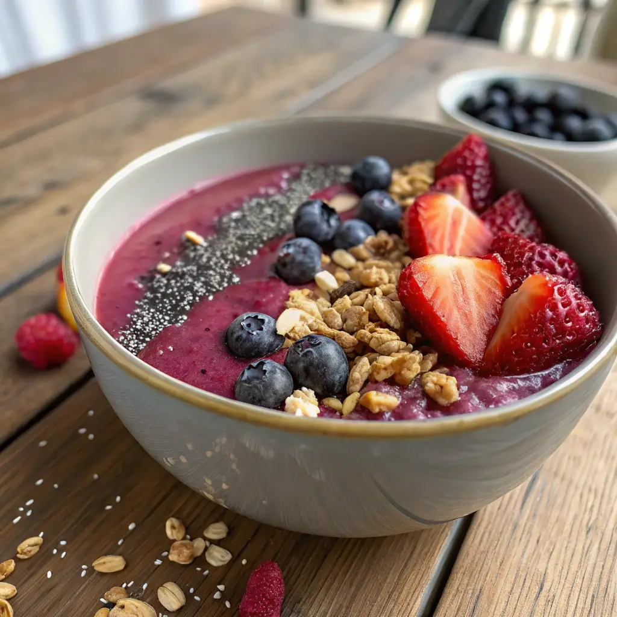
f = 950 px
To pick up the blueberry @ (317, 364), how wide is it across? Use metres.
0.017 m.
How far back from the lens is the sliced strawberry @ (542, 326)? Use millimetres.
241 mm.
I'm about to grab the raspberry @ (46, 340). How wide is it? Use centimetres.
1.9 cm.
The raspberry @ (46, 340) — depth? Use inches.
11.4 in.
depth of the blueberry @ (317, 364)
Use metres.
0.235 m.
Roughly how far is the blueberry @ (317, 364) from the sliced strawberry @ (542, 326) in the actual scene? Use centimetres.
5.8 cm.
